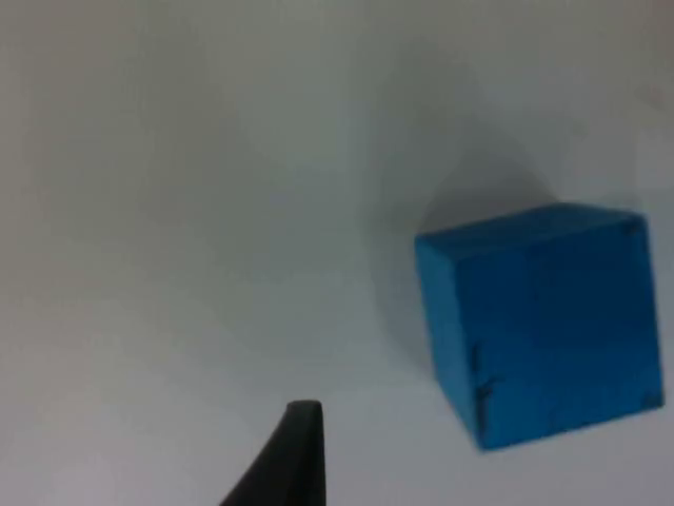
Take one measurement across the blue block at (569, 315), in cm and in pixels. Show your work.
Physical size ≈ 6.5 cm
Edges: (432, 348), (653, 296)
Size in the image = √((653 - 432)² + (348 - 296)²) = 227 px
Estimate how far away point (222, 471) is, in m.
0.213
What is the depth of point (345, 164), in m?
0.203
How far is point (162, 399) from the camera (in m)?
0.209
